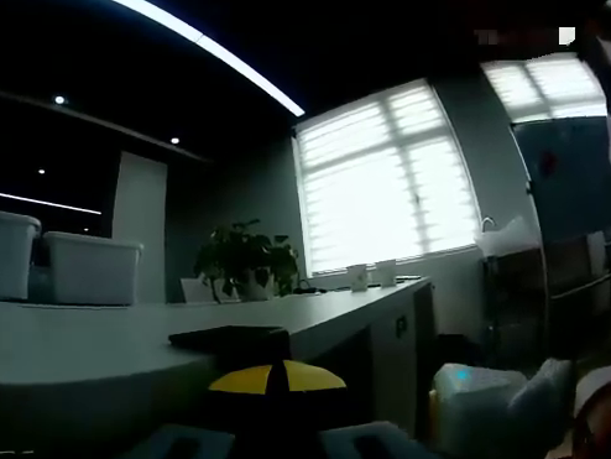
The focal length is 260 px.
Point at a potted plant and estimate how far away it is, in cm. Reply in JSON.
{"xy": [254, 264], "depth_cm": 99.2}
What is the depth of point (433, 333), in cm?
119.8
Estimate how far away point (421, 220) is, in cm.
205.7
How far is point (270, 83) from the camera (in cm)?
220.6
